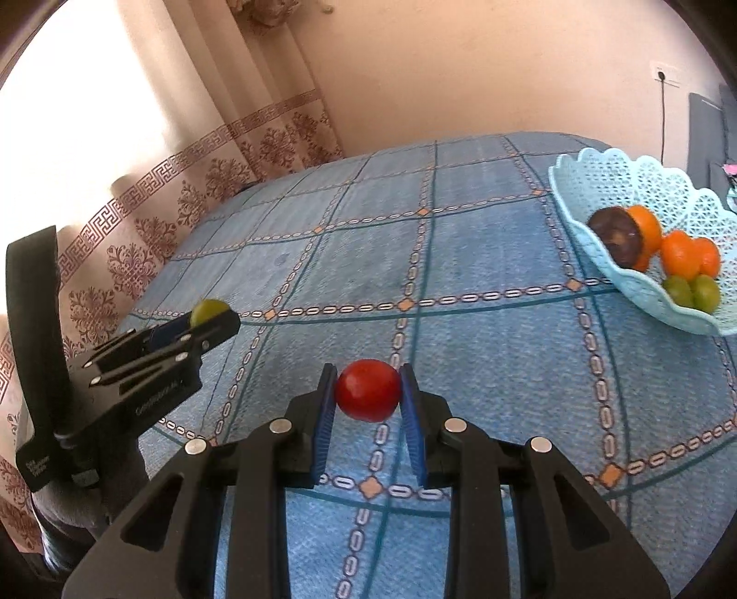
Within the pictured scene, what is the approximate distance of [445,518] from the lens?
10.4 centimetres

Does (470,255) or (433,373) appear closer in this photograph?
(433,373)

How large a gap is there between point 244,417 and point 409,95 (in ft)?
3.764

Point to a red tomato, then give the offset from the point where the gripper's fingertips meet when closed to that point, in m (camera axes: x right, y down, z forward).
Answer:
[367,390], offset (0.000, -0.002, -0.021)

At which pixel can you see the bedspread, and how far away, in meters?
[461,286], 0.201 meters

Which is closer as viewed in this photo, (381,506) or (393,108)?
(381,506)

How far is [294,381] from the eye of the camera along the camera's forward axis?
0.193m

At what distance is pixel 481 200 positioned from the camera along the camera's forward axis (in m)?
0.265

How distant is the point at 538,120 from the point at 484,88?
24.0cm

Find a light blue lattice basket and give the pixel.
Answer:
(594, 184)

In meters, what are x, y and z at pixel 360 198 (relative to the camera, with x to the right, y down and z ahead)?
(-0.006, -0.134, 0.350)

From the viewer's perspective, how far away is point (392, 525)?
109 mm

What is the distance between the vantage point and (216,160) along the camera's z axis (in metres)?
0.594

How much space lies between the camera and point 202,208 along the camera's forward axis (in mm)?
574

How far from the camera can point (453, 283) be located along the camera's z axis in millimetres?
206

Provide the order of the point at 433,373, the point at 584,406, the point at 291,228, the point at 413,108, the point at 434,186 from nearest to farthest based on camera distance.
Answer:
the point at 584,406, the point at 433,373, the point at 434,186, the point at 291,228, the point at 413,108

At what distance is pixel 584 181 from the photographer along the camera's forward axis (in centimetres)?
17.9

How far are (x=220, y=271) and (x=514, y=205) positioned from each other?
1.178ft

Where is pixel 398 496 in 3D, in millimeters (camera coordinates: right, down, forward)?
(17, 99, 120)

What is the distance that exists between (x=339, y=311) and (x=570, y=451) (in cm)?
19.0

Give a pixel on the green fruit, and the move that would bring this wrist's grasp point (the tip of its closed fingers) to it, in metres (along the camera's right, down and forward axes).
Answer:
(207, 310), offset (-0.111, -0.031, 0.048)
